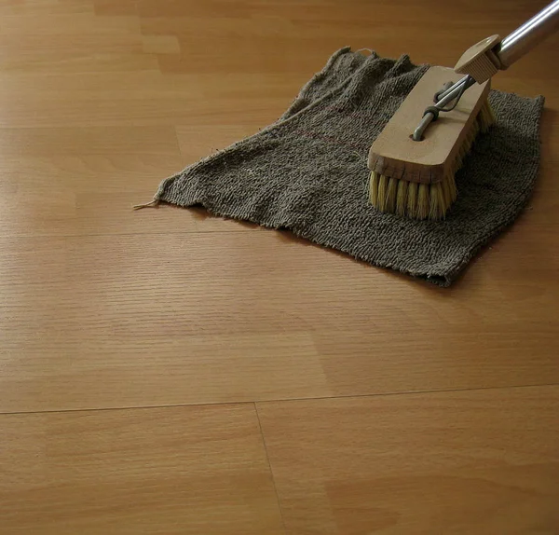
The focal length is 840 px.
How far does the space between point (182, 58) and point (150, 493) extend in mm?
880

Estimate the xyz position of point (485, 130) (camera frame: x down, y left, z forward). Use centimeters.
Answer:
(-19, -29, 119)

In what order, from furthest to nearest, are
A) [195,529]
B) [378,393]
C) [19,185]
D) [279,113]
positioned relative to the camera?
[279,113] → [19,185] → [378,393] → [195,529]

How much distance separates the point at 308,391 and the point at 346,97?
1.90 feet

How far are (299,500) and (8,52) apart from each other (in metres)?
0.98

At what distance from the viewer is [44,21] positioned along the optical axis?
149 cm

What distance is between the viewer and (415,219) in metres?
1.02

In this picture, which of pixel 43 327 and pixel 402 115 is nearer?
pixel 43 327

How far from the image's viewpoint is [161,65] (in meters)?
1.37

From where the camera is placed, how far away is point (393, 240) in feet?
3.23

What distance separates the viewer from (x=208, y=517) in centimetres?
68

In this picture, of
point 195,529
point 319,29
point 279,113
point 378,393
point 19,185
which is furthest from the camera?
point 319,29

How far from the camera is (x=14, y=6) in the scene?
1540mm

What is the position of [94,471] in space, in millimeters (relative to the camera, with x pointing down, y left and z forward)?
(172, 156, 711)

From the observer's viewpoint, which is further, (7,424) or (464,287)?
(464,287)

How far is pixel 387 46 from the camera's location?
4.89 ft

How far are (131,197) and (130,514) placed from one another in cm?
47

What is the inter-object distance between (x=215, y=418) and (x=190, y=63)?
0.78m

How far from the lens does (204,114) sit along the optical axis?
1.23m

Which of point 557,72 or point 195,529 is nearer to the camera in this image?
point 195,529

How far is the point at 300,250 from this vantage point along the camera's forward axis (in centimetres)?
98

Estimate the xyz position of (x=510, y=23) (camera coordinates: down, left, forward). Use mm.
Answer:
(-470, -445, 1625)

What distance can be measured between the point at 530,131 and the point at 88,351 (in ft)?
2.39
